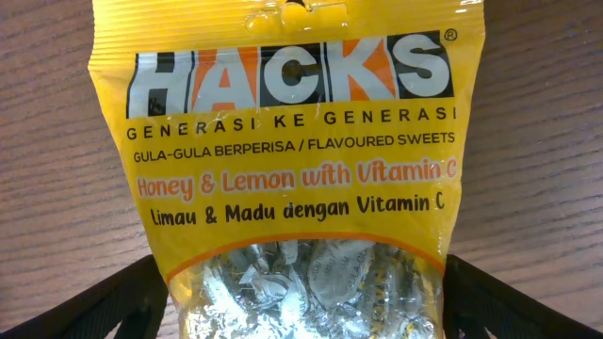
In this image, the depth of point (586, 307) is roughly 12 centimeters.
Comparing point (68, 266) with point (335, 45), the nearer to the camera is point (335, 45).
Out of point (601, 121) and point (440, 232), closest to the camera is point (440, 232).
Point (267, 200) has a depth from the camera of 8 centimeters.
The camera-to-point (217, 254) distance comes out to 8 centimeters.
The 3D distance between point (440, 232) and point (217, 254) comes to 6 centimeters.
